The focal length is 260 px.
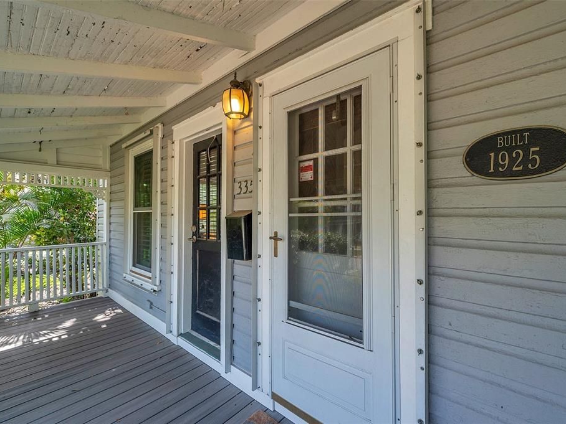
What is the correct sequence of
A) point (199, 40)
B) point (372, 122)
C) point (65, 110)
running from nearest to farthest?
point (372, 122) → point (199, 40) → point (65, 110)

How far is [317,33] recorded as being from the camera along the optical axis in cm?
172

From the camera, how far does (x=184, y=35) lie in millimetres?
1850

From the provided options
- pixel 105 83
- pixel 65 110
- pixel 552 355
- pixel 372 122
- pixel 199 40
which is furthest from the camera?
pixel 65 110

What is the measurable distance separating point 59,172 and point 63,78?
98.5 inches

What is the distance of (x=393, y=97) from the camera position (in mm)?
1351

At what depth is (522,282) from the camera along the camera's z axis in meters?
1.03

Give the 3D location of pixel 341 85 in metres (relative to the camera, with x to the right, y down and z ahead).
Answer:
(0.36, -0.76, 1.58)

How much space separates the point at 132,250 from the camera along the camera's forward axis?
414cm

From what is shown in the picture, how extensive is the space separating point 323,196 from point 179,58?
1911 millimetres

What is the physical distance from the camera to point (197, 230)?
121 inches

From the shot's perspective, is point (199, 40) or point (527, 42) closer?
point (527, 42)

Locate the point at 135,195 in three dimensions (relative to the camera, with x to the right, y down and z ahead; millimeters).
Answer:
(-2262, -259, 4165)

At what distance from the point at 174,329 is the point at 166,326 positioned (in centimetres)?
18

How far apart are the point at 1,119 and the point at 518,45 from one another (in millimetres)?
4963

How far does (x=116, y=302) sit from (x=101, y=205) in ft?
6.58

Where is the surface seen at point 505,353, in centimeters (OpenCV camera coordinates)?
(92, 59, 105)

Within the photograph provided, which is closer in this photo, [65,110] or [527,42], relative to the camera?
[527,42]

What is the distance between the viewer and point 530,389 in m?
1.00

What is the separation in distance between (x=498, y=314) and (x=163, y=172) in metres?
3.46

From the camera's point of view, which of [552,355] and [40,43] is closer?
[552,355]

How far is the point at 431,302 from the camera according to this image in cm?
124

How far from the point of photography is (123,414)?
196 cm
